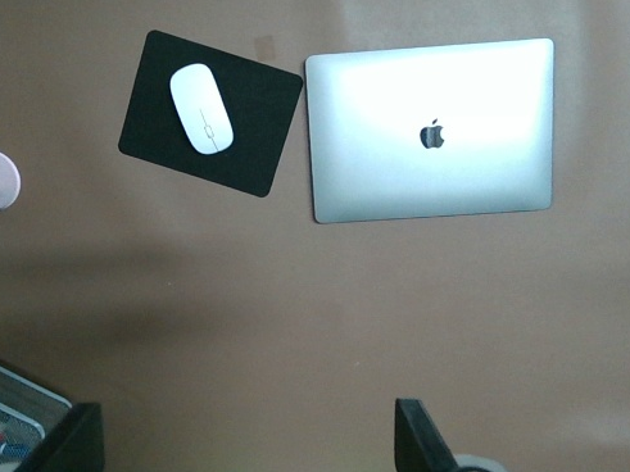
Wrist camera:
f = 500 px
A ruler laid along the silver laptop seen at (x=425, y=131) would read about 29.9 centimetres.
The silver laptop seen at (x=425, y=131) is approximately 20.7 centimetres in width.
